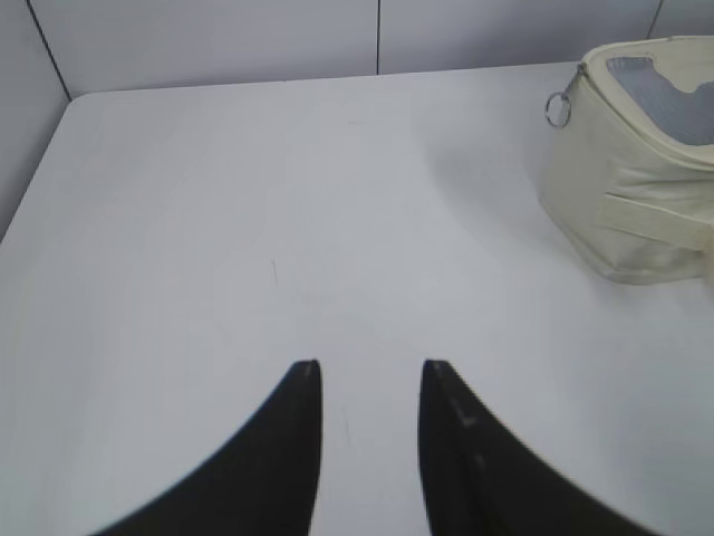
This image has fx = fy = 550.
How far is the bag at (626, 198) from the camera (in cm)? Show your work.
Actual span ≈ 19.2 cm
Opposite edges: (626, 42), (626, 283)
Span in pixels = 283 - 42 = 241 px
Distance from the camera = focal length × actual span / span in pixels = 550 × 19.2 / 241 = 43.8 cm
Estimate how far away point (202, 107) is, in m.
0.633
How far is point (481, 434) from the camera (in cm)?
8.6
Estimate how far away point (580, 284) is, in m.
0.449
